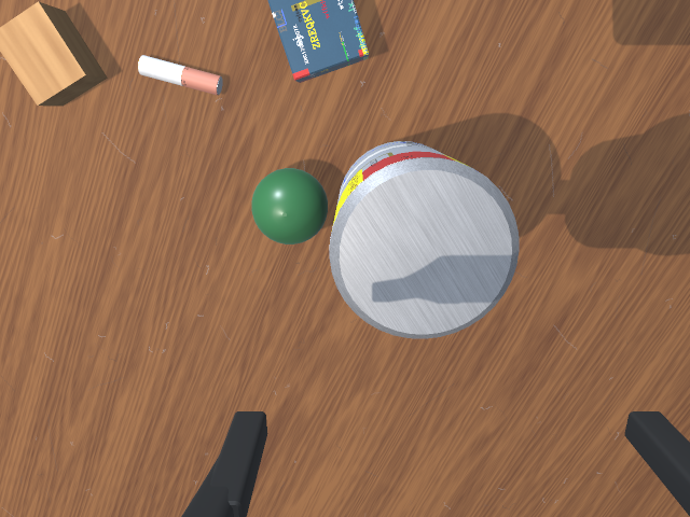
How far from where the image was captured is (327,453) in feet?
1.12

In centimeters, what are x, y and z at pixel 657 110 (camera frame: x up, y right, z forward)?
(8.4, 17.6, 26.7)

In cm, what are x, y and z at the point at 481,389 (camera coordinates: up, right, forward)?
(-9.0, 9.3, 32.3)

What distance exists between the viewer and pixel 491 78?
0.867 feet

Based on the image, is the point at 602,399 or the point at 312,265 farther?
the point at 602,399

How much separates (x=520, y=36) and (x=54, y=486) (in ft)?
1.45

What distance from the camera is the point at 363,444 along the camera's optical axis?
0.34 metres

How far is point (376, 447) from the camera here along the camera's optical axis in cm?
33.9

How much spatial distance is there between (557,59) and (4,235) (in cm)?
34.7

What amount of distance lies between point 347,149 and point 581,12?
145 mm

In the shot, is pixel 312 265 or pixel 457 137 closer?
pixel 457 137

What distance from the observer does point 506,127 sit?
0.27 meters

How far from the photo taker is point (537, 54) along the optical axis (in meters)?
0.26

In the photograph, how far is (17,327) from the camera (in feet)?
1.04

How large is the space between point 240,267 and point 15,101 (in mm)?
160

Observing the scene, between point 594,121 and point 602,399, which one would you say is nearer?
point 594,121

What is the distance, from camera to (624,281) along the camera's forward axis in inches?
11.73
